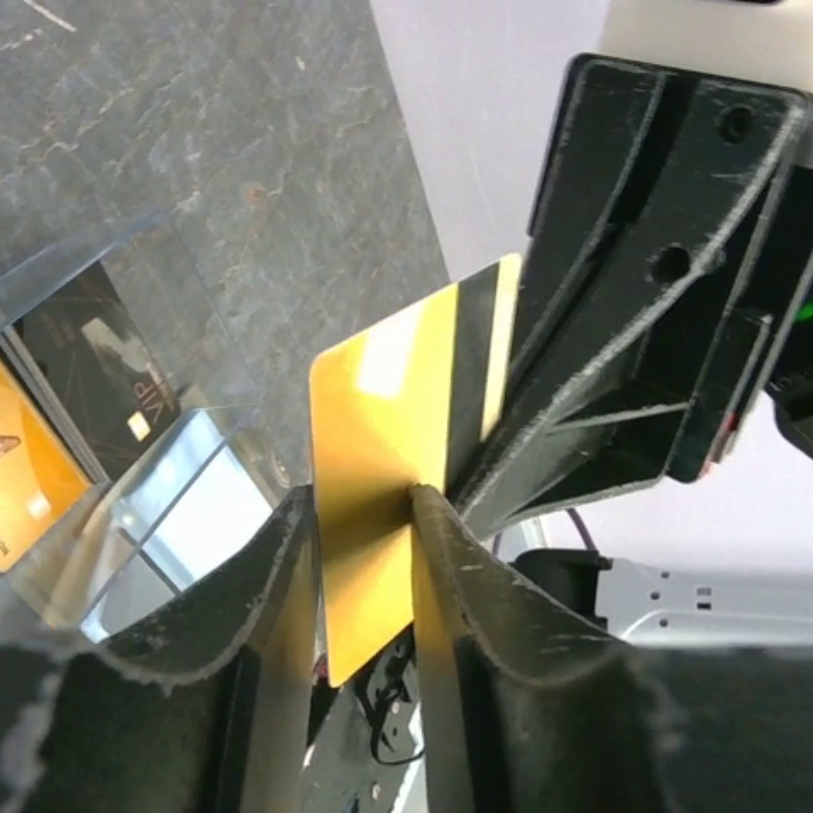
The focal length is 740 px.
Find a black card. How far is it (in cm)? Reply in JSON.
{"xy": [80, 337], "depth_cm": 30.3}
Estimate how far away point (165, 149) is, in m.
0.379
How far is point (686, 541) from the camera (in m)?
0.788
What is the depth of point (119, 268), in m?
0.346
